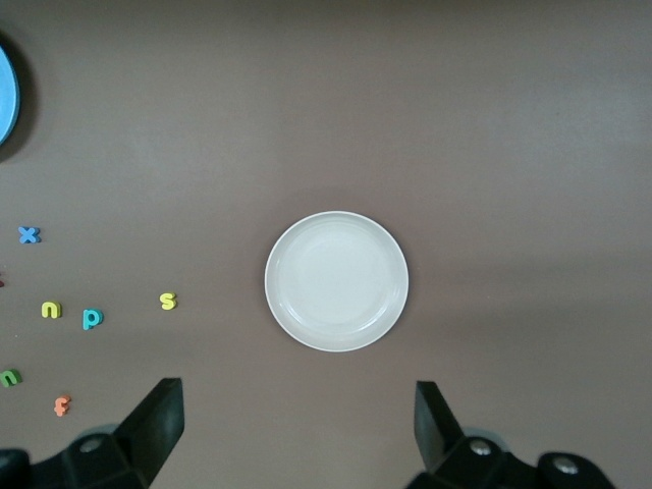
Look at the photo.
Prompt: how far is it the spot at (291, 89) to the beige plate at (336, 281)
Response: It comes to 27.2 centimetres.

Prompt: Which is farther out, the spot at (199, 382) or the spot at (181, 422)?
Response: The spot at (199, 382) is the farther one.

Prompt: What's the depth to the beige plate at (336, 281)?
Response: Depth: 56.1 centimetres.

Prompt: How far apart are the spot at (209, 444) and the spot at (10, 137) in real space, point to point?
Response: 54.0 centimetres

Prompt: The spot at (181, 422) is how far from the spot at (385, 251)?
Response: They're about 41.6 centimetres apart.

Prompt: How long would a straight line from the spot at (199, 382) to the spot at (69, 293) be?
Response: Looks like 23.5 centimetres.

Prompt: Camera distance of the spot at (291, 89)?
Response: 53.4 centimetres or so.

